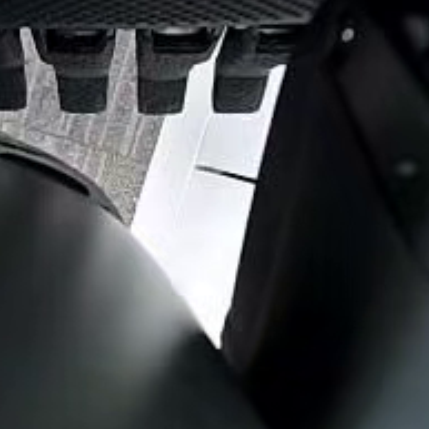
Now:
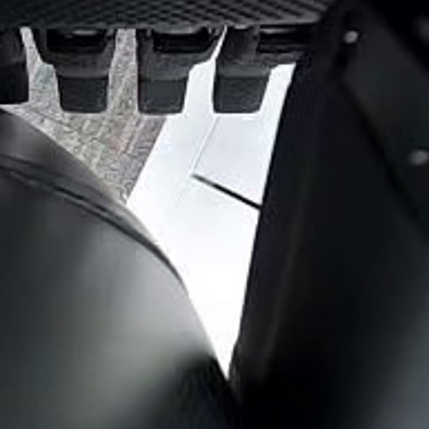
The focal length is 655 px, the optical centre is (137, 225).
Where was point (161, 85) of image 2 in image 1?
on the gripper
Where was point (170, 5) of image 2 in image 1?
on the gripper
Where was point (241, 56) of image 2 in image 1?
on the gripper
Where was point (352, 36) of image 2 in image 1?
on the gripper
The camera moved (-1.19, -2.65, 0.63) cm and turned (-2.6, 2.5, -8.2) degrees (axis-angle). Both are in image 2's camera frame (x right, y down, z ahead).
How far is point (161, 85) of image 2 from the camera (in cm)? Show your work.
Same point in image 1: it moves with the camera, so can't triangulate
Depth ≈ 15.1 cm
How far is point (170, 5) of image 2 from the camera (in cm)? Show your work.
Same point in image 1: it moves with the camera, so can't triangulate
Depth ≈ 8.2 cm
